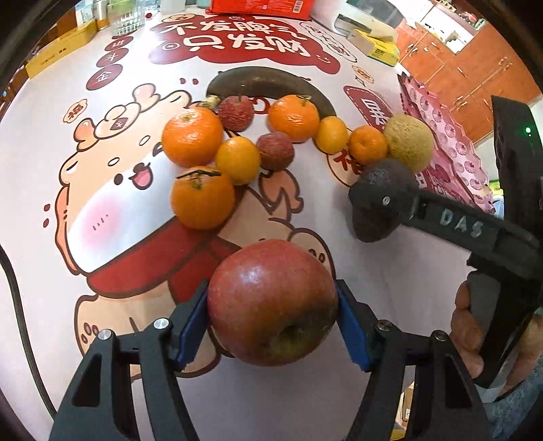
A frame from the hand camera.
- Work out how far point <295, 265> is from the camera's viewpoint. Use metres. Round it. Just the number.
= 0.09
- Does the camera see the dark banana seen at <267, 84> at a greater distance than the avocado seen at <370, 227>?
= Yes.
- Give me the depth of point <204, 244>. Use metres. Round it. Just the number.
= 0.13
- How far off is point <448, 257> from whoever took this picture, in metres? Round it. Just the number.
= 0.21
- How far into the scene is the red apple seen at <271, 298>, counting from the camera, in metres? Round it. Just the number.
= 0.08
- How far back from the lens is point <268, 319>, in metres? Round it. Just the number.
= 0.08
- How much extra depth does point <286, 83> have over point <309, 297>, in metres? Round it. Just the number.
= 0.09
